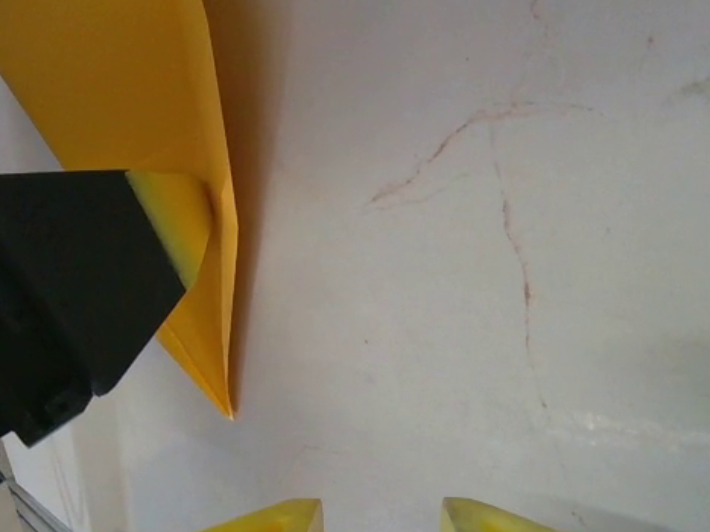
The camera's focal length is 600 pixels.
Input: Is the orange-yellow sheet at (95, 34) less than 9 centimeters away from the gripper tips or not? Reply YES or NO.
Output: NO
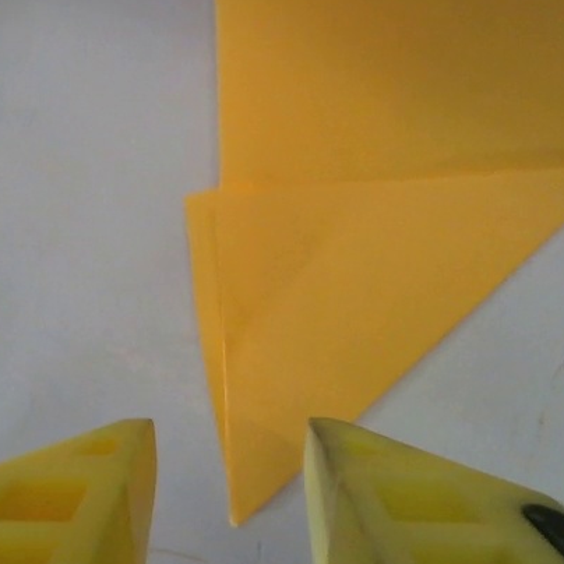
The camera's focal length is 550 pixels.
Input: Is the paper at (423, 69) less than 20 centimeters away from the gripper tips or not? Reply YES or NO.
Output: YES
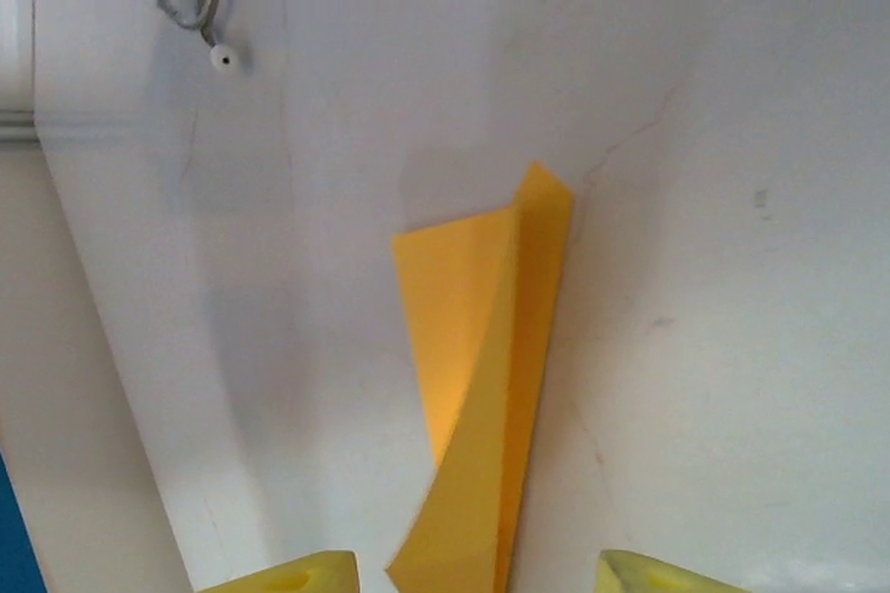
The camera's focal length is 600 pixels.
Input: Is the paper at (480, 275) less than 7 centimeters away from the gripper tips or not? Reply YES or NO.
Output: NO
